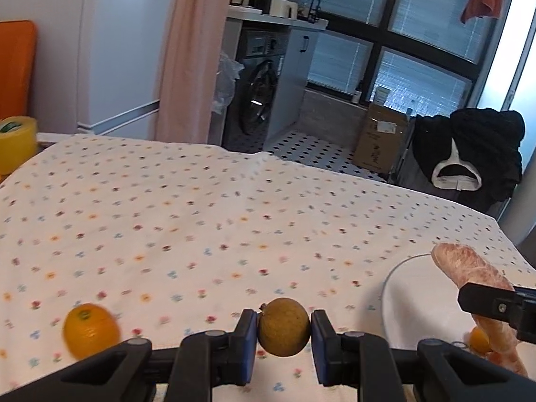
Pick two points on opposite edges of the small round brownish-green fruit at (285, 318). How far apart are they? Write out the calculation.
Actual size ≈ 2.5 cm
Opposite edges: (282, 356), (287, 297)
Apparent size = sqrt((287 - 282)^2 + (356 - 297)^2) = 59 px
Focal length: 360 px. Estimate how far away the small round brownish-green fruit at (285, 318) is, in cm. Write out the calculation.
Distance = focal length * actual size / apparent size = 360 * 2.5 / 59 = 15.3 cm
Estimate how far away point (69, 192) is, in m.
0.334
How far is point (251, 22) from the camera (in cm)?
141.7
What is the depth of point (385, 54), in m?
2.426
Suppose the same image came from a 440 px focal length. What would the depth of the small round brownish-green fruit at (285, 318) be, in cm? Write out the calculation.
Distance = focal length * actual size / apparent size = 440 * 2.5 / 59 = 18.6 cm
